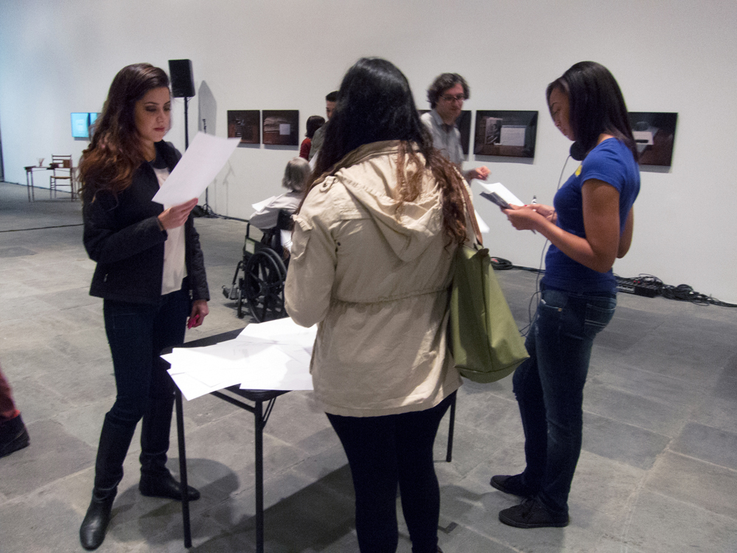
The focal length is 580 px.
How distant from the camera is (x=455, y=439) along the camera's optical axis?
2.64 m

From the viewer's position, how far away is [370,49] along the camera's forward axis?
23.2 ft

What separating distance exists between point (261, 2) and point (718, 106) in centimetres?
590

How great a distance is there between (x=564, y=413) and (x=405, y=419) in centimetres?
71

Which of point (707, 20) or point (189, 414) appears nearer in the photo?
point (189, 414)

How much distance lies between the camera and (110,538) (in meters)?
1.87

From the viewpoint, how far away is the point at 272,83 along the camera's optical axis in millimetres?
8195

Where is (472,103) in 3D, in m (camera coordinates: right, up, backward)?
(1.12, 1.85, -6.21)

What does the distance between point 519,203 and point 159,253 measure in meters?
1.15

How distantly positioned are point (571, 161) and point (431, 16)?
7.43ft

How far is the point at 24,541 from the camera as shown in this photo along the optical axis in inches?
73.0

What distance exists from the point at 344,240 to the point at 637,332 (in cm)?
366

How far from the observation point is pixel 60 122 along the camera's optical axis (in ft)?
39.5

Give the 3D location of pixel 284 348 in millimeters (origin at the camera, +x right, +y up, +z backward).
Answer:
(-245, -211, -1702)

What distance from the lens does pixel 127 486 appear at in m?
2.16

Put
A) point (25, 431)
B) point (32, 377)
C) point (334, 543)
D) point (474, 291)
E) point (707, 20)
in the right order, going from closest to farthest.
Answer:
point (474, 291) < point (334, 543) < point (25, 431) < point (32, 377) < point (707, 20)

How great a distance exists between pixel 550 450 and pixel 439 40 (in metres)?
5.47

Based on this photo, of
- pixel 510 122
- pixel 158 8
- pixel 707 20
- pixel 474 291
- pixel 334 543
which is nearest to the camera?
pixel 474 291

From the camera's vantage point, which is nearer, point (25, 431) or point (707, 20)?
point (25, 431)

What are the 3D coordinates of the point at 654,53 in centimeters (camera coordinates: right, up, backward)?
(252, 197, -512)

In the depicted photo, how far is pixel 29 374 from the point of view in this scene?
3178 millimetres

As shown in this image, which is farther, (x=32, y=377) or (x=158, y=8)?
(x=158, y=8)

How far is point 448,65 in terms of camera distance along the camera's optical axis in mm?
6336
